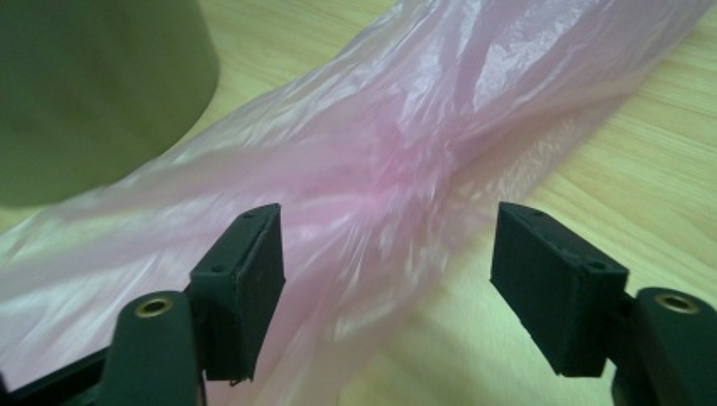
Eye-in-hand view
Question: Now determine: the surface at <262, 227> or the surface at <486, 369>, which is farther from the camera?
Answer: surface at <486, 369>

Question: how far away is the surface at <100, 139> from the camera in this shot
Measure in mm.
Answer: 167

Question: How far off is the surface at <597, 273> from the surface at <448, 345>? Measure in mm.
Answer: 75

